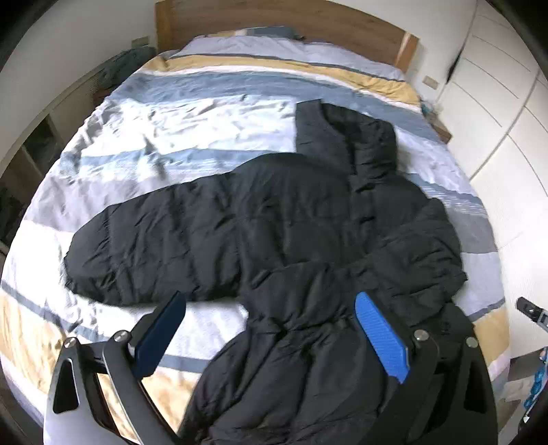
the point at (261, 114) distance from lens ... 57.5 centimeters.
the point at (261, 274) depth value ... 28.1 centimeters.
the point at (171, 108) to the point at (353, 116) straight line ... 59.8 centimeters.
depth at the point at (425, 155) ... 62.5 centimeters.
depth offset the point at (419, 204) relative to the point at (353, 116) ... -17.4 centimeters.
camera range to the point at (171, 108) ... 56.3 centimeters.
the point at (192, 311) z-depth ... 28.7 centimeters.
